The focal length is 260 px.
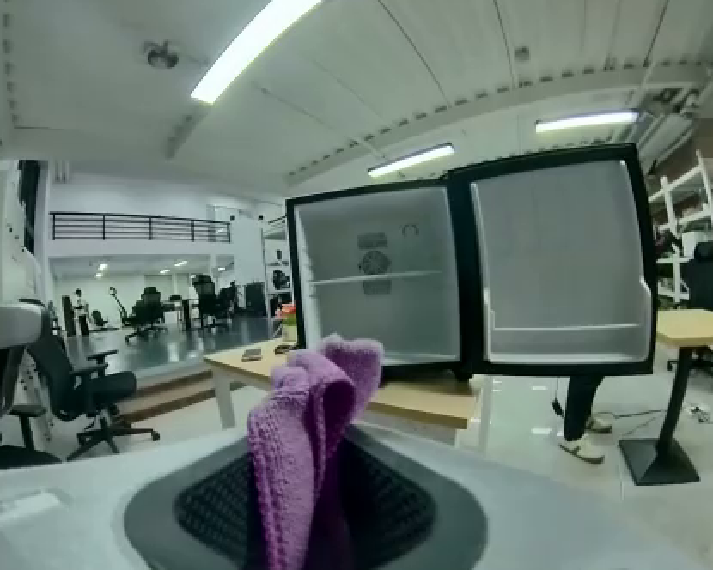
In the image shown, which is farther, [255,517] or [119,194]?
[119,194]

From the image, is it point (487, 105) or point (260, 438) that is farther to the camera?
point (487, 105)

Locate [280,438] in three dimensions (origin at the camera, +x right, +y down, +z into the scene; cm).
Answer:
(-2.2, 4.7, 6.9)

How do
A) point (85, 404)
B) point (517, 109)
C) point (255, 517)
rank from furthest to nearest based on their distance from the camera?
point (517, 109)
point (85, 404)
point (255, 517)

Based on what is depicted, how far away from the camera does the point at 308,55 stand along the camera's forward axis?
1676 millimetres

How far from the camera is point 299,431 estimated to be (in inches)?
2.95

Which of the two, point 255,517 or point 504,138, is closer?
point 255,517

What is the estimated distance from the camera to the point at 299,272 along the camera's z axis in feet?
2.058

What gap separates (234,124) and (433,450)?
3.142m

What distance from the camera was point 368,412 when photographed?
52.6 centimetres

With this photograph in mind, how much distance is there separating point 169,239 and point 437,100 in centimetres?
415.8

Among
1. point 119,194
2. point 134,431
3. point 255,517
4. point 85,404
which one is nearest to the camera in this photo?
point 255,517

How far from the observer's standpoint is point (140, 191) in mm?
3016

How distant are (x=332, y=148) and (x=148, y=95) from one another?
2295 mm

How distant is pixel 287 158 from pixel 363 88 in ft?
5.100

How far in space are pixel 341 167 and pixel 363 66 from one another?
172.4cm

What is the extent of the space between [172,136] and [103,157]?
95.8cm

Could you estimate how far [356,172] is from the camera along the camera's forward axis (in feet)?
12.658

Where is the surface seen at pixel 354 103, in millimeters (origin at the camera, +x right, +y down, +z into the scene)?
(36, -1885, 2424)

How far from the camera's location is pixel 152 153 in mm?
2343

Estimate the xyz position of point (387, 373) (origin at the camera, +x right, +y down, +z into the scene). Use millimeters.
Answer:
(80, 219, 629)

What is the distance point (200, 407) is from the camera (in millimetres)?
1935

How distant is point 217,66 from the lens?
4.014ft
